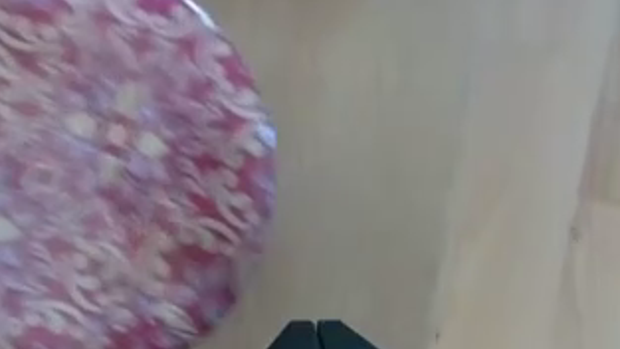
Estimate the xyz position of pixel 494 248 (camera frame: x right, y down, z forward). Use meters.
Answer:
(0.080, 0.033, 0.287)

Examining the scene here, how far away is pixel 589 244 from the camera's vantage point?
29.4cm

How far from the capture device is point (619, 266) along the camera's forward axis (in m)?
0.296

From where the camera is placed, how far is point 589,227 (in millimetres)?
295

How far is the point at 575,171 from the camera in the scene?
296 mm

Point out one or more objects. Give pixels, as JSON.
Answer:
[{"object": "pink holder", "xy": [42, 171]}]

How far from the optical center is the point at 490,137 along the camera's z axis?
11.47 inches

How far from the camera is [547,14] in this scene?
301 millimetres

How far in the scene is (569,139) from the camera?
29.7cm

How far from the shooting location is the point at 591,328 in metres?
0.291
